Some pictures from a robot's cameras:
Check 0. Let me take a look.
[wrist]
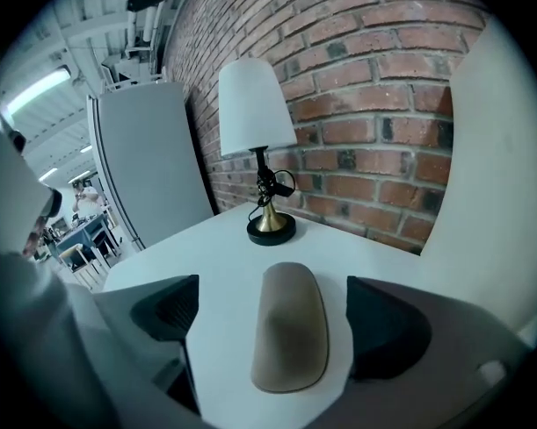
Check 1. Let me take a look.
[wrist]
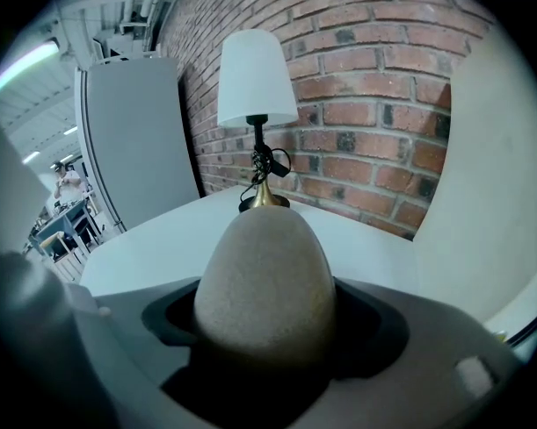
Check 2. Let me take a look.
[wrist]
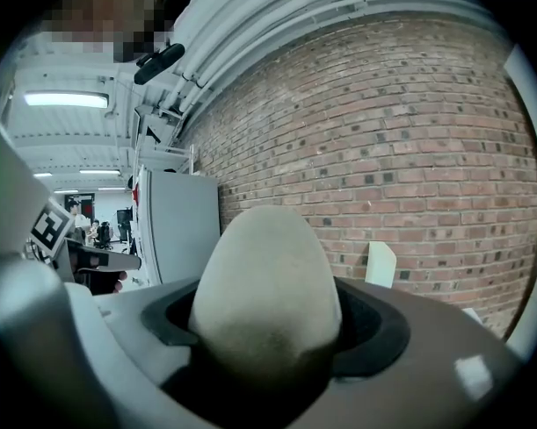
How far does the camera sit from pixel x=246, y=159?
Roughly 905 millimeters.

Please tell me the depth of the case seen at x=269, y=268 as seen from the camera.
Roughly 64 millimeters.

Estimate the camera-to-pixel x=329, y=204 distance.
Roughly 591 millimeters.

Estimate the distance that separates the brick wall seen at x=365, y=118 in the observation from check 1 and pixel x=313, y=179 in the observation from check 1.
Roughly 183 millimeters.

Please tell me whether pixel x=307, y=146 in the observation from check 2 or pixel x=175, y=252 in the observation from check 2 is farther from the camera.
Pixel x=175, y=252 in the observation from check 2.

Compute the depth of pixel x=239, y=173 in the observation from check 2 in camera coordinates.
Roughly 957 millimeters.

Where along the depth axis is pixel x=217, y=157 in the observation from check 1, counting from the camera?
Roughly 603 millimeters.

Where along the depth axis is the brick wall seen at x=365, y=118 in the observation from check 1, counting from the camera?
Roughly 188 millimeters.

